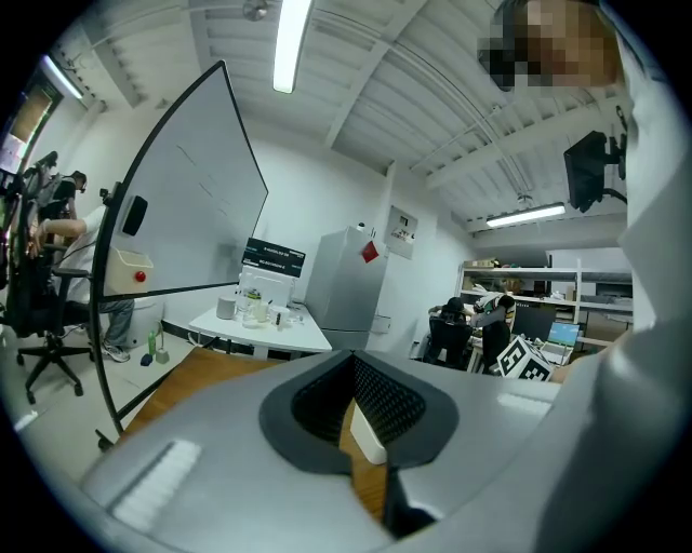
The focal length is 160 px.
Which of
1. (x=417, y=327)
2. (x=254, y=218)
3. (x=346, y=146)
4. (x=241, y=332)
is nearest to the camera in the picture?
(x=241, y=332)

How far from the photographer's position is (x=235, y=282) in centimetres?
122.2

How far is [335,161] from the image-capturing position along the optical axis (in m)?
1.881

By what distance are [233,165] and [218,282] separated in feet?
2.448

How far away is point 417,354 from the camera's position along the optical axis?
7.694 ft

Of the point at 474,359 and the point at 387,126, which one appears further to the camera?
the point at 387,126

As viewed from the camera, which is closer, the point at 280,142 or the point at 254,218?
the point at 254,218

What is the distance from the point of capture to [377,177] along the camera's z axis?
2112 millimetres

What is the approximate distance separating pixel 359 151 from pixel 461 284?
9.423 ft

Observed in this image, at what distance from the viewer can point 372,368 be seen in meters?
0.085

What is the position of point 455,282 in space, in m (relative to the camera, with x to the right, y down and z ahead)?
(2.043, 0.173, 2.762)

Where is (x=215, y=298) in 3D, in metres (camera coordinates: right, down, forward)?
(-1.395, 0.268, 1.439)

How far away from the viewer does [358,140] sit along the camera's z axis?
1814 mm

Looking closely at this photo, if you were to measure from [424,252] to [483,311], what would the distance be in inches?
50.70

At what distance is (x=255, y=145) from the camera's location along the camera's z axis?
4.945 feet

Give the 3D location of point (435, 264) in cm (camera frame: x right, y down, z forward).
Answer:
(143.7, -15.3, 249.6)

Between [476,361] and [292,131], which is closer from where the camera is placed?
[476,361]

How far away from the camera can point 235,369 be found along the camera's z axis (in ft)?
1.227

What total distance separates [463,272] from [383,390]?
344.2cm

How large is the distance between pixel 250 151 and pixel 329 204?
1134 millimetres

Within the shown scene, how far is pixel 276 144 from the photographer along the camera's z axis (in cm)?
159.5

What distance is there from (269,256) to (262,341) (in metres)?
0.530

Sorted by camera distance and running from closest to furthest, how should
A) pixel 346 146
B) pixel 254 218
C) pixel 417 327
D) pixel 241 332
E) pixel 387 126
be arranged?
pixel 241 332
pixel 254 218
pixel 387 126
pixel 346 146
pixel 417 327
